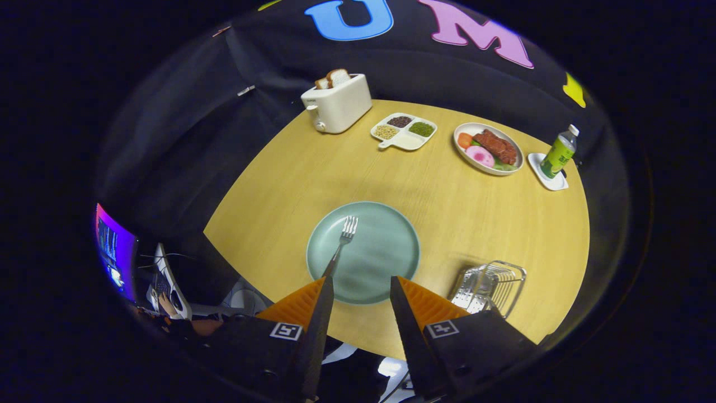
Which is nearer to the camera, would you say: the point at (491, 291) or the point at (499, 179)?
The point at (491, 291).
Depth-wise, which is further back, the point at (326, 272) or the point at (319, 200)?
The point at (319, 200).
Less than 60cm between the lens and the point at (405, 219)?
Yes.
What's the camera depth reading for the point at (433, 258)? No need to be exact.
About 30cm.
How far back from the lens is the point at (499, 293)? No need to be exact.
About 22cm.
